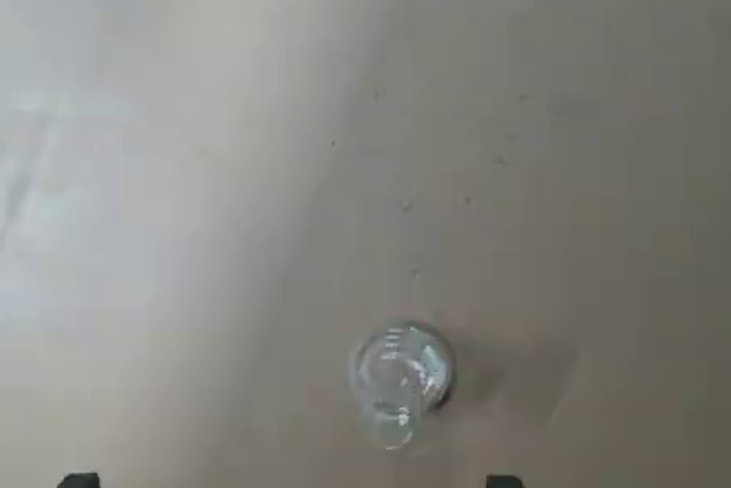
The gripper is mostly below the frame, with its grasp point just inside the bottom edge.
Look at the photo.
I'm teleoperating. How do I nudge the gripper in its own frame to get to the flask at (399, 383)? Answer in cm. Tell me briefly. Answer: Go 6.5 centimetres right, 10.8 centimetres down and 41.2 centimetres forward.
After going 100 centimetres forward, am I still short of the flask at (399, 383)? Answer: nope
